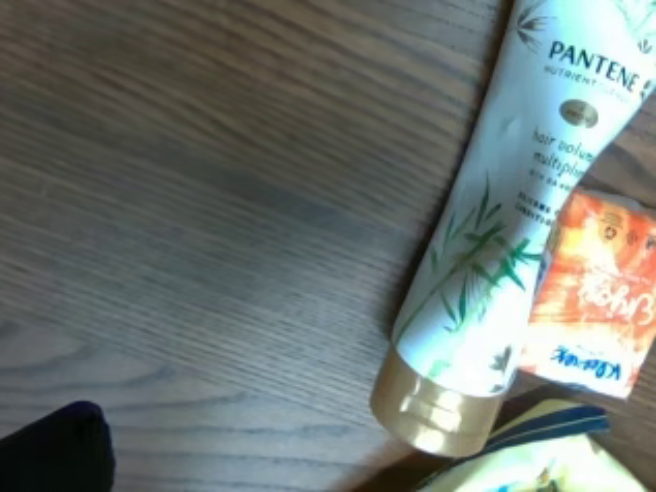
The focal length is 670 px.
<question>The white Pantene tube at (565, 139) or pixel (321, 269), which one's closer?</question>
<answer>The white Pantene tube at (565, 139).</answer>
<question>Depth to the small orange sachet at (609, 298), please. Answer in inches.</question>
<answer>9 inches.</answer>
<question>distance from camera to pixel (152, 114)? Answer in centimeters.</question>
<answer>26 centimeters.</answer>
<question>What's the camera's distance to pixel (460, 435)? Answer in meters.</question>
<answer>0.24 meters.</answer>
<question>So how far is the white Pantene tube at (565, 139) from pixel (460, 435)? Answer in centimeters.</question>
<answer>11 centimeters.</answer>
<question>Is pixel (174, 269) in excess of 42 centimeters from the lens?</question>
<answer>No.</answer>
